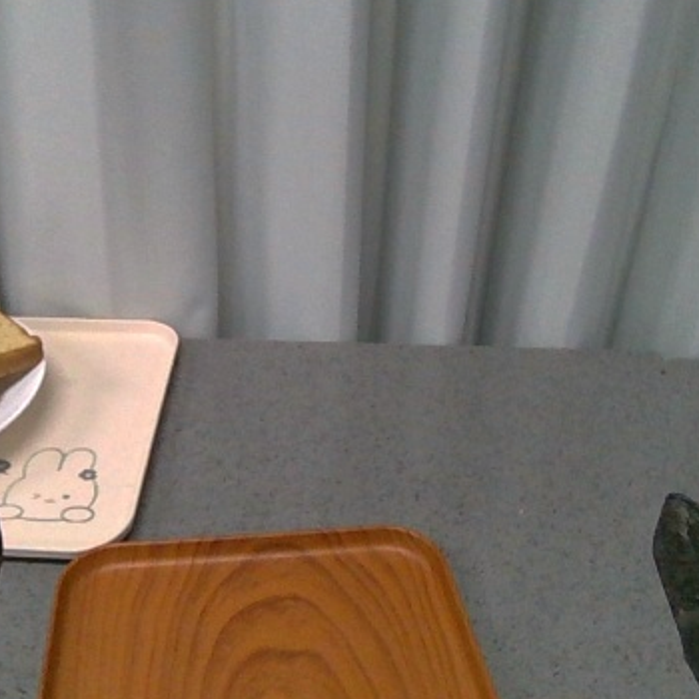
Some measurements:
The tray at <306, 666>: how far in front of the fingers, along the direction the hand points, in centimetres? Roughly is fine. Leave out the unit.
19
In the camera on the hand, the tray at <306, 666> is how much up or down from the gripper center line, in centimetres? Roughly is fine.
down: 28
